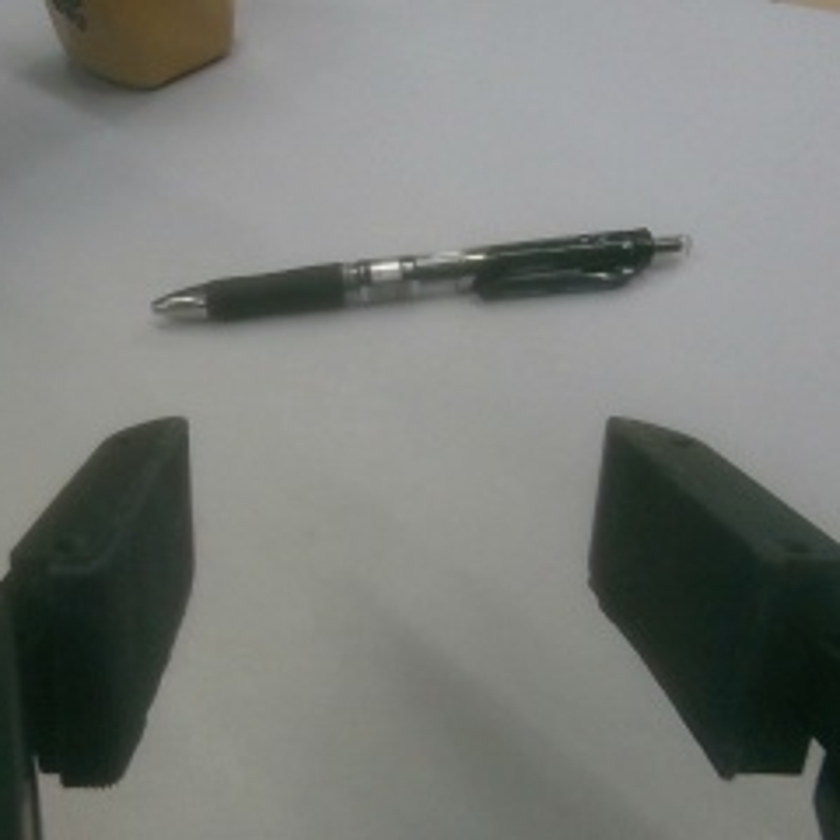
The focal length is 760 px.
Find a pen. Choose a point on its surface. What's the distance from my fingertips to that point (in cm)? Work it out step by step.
Where the fingertips would meet: pixel (388, 464), depth ≈ 11.2 cm
Pen: pixel (568, 264), depth ≈ 21.1 cm
Ahead = object depth - fingertip depth = 21.1 - 11.2 = 9.9 cm
Right of the fingertips ≈ 5.8 cm
Down from the fingertips ≈ -5.0 cm
Distance = √(ahead² + right² + down²) = √(9.9² + 5.8² + (-5.0)²) = 12.5 cm
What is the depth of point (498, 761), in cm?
13.4
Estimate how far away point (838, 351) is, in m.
0.188
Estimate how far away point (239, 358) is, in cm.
20.8
